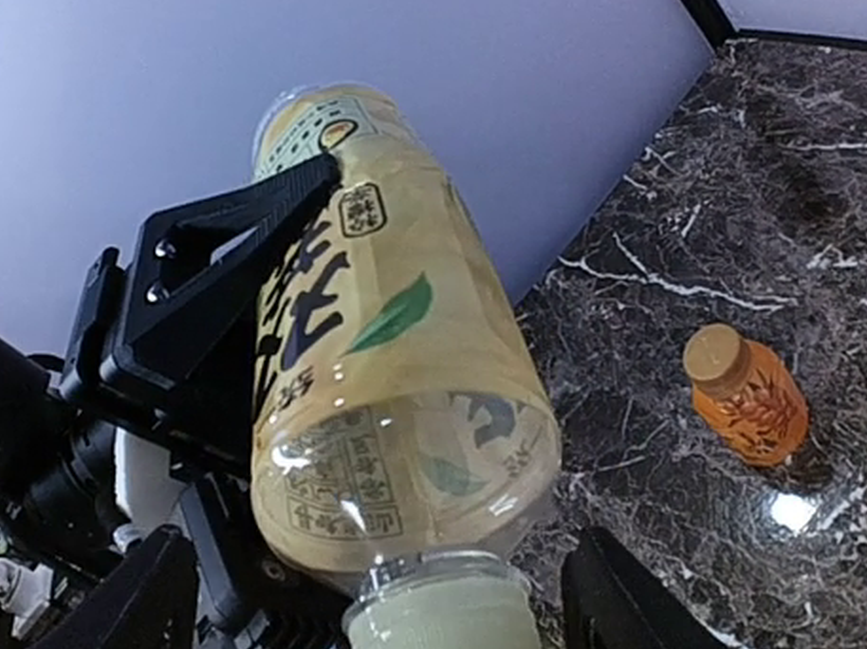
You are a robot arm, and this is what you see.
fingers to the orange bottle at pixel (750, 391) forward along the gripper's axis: 20.1 centimeters
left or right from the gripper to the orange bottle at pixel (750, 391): right
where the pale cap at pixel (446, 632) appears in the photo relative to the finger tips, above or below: below
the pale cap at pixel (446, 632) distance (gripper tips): 1.6 centimeters
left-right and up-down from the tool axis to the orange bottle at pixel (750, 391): right 21.8 centimeters; down 14.2 centimeters
